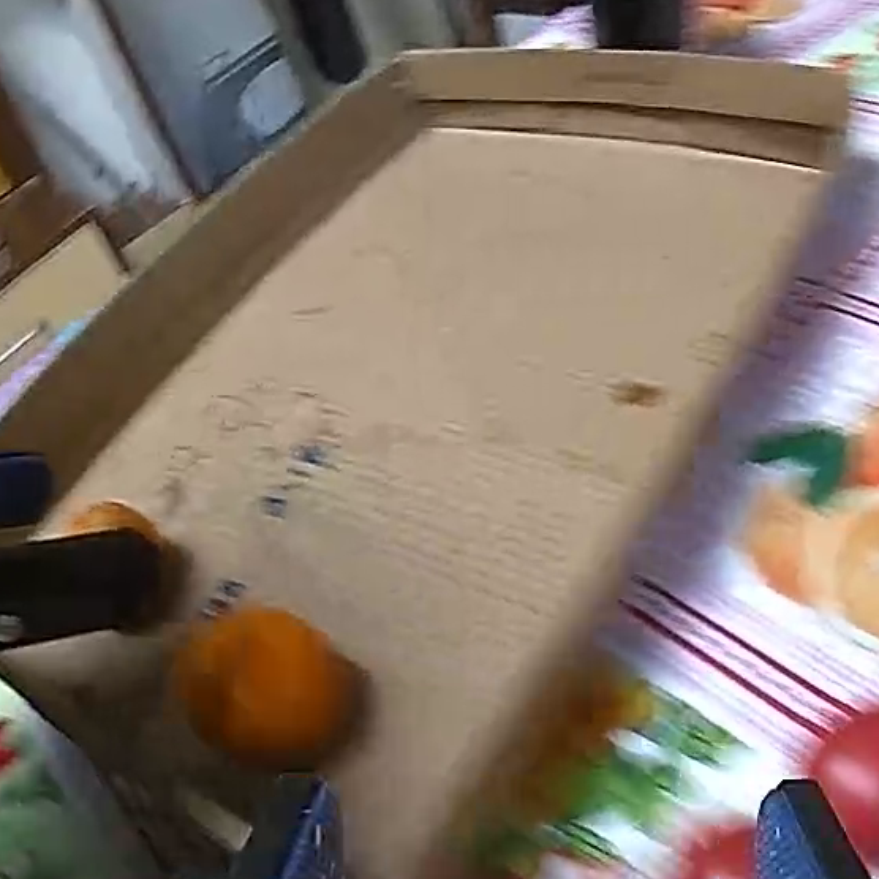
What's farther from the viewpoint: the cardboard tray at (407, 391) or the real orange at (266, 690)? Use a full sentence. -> Out of the cardboard tray at (407, 391) and the real orange at (266, 690), the one further from the camera is the cardboard tray.
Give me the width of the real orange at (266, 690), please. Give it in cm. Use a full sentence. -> A grasp on the real orange at (266, 690) requires a jaw opening of about 4.2 centimeters.
